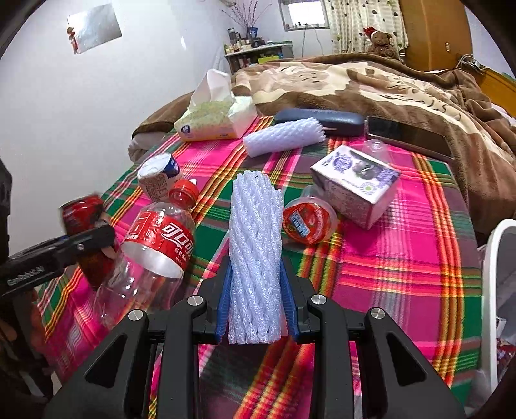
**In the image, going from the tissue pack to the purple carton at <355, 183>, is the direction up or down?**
down

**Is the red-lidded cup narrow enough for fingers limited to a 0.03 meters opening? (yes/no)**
No

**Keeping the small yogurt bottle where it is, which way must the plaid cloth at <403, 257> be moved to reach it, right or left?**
left

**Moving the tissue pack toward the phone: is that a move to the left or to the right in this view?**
right

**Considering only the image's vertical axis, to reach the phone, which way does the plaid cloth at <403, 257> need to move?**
up

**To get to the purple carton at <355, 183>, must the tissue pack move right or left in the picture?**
right

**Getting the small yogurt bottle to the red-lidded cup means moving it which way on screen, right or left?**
right

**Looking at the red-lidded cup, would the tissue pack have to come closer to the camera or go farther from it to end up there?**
closer

